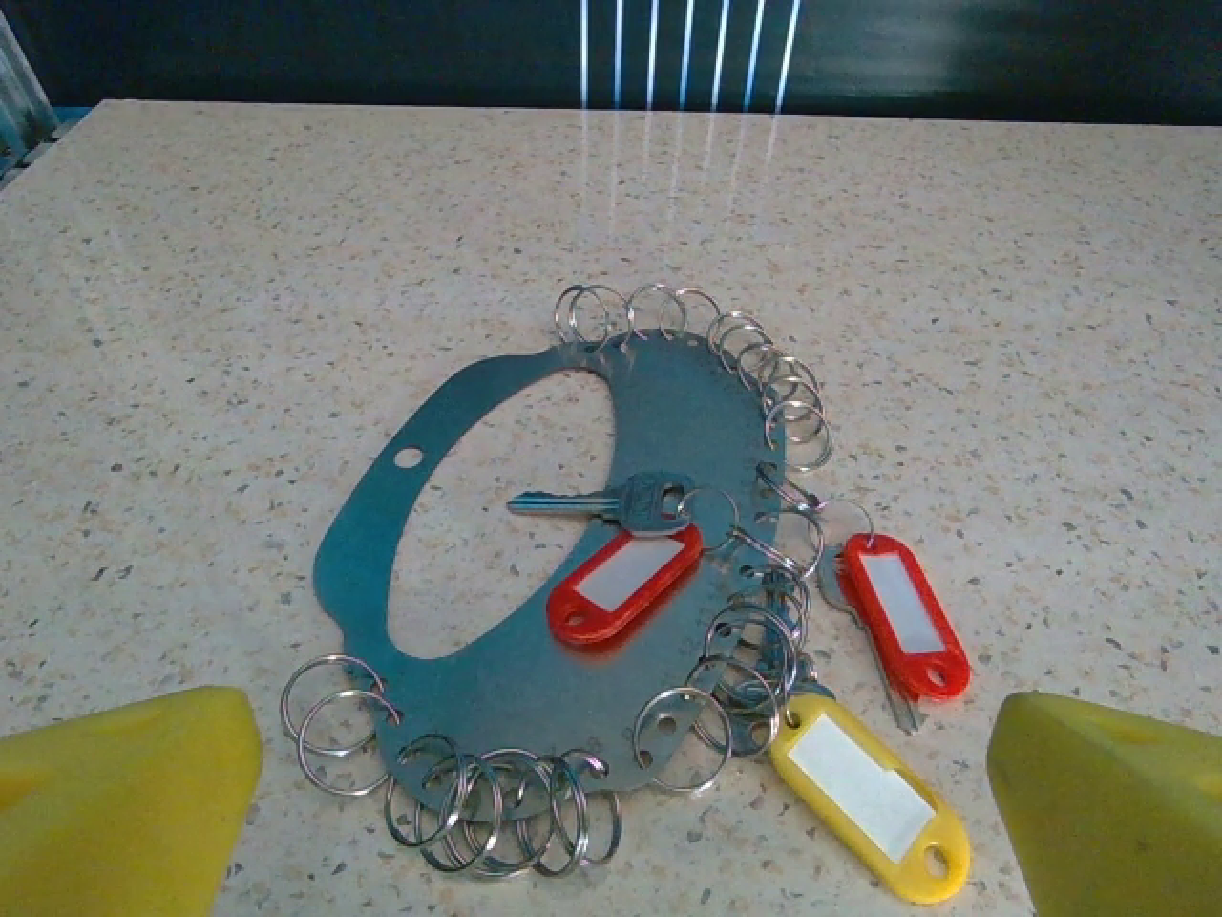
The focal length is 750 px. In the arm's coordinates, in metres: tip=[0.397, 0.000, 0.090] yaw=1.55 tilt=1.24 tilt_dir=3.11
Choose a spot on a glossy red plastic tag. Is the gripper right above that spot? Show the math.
Glossy red plastic tag: at (625, 583)
Spot straight below the gripper: (604, 897)
Offset right in the picture ≈ 0.004 m
Offset up in the picture ≈ 0.072 m
Picture right, in the arm's axes = (cos(yaw), sin(yaw)) = (cos(1.55), sin(1.55)) = (0.021, 1.000)
Picture up, in the arm's axes = (-sin(yaw), cos(yaw)) = (-1.000, 0.021)
Move = offset right × picture right + offset up × picture up = 0.004 × (0.021, 1.000) + 0.072 × (-1.000, 0.021) = (-0.072, 0.006) m
Goal = tip + move = (0.397, 0.000) + (-0.072, 0.006) = (0.325, 0.006) m
Length of the move = √((-0.072)² + 0.006²) = 0.072 m
Lined up (within 0.02 m)? 0.072 ≥ 0.02, so no
